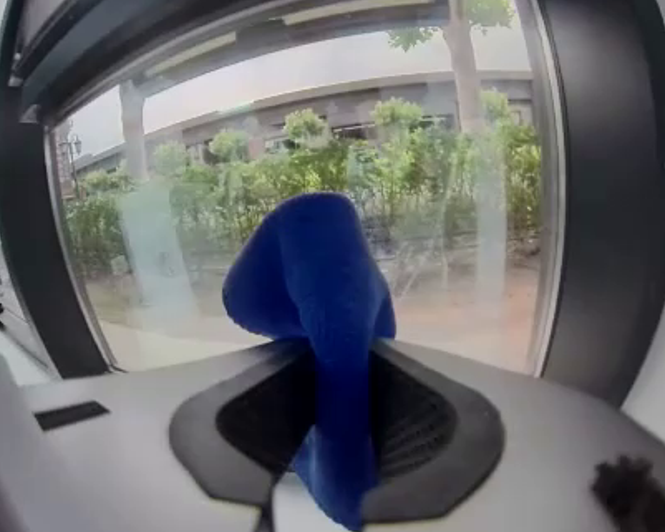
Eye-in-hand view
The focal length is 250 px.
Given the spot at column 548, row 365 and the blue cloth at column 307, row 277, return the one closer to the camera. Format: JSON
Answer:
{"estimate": "blue cloth at column 307, row 277"}
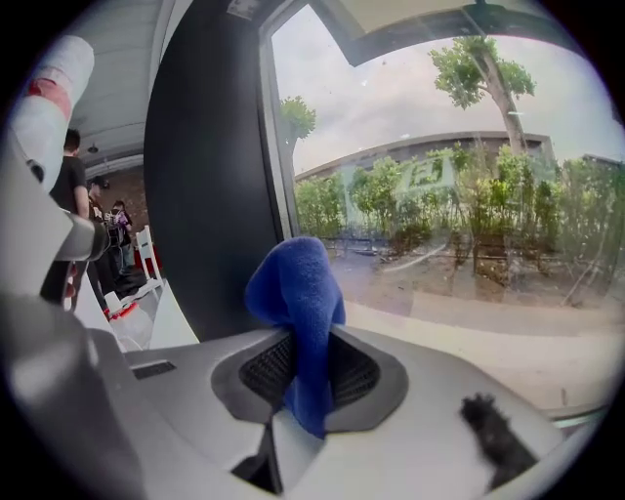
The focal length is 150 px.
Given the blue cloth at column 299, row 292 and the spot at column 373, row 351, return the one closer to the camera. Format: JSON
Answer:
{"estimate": "spot at column 373, row 351"}
